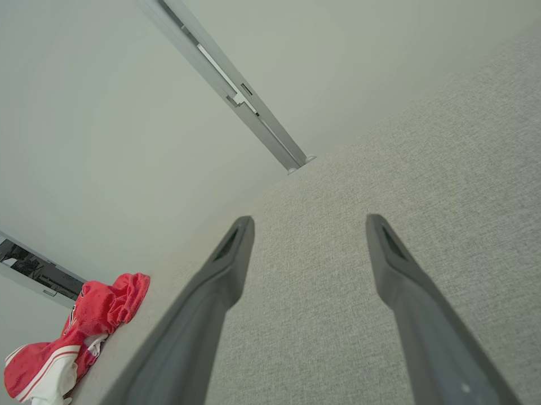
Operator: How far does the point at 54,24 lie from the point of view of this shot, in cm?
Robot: 66.9cm
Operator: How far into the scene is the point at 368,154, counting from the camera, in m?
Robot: 0.345m
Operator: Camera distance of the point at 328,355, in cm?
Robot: 20.4cm
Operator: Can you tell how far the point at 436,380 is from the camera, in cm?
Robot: 5.3cm
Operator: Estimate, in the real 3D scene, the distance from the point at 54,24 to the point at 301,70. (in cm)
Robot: 58.6cm
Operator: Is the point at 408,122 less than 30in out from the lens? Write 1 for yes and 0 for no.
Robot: 1
